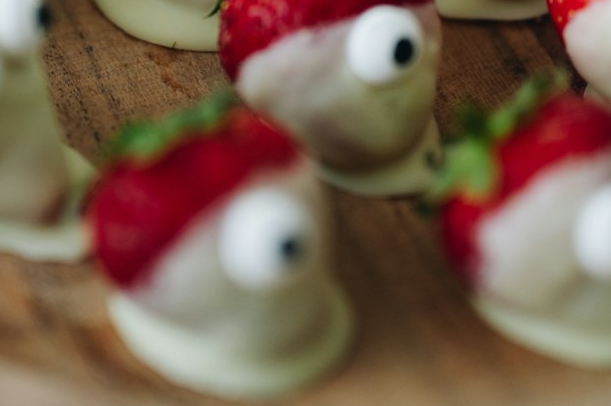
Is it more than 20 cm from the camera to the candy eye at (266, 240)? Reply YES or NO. YES
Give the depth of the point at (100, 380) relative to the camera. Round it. 33 cm
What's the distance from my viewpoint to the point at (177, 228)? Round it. 33 cm
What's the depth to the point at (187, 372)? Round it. 33 cm
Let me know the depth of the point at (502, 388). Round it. 34 cm
